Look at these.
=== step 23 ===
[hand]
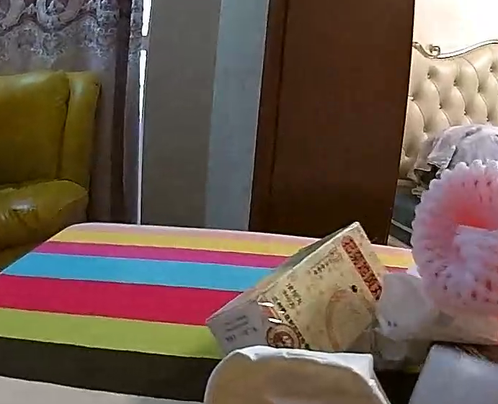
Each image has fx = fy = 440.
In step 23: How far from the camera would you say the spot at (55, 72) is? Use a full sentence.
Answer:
The distance from the camera to the spot at (55, 72) is 4.9 ft.
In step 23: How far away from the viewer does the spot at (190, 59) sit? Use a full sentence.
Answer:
The spot at (190, 59) has a depth from the camera of 5.0 ft.
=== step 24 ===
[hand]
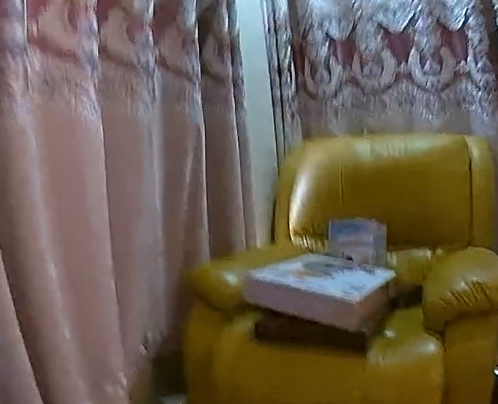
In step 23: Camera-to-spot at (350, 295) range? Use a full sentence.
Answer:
Seen from the camera, the spot at (350, 295) lies at a depth of 0.8 ft.
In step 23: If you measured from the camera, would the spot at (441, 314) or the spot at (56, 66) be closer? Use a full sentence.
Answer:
Between the spot at (441, 314) and the spot at (56, 66), the one that comes first in depth is the spot at (441, 314).
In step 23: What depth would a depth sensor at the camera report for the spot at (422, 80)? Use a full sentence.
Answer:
The image puts the spot at (422, 80) at a depth of 6.6 ft.
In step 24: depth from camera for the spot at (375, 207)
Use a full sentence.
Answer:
Relative to the camera, the spot at (375, 207) sits at a depth of 5.1 ft.
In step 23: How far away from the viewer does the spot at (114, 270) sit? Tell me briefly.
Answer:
The spot at (114, 270) sits 1.3 ft from the camera.
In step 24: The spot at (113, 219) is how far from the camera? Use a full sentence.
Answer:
The z-distance from the camera to the spot at (113, 219) is 3.8 ft.
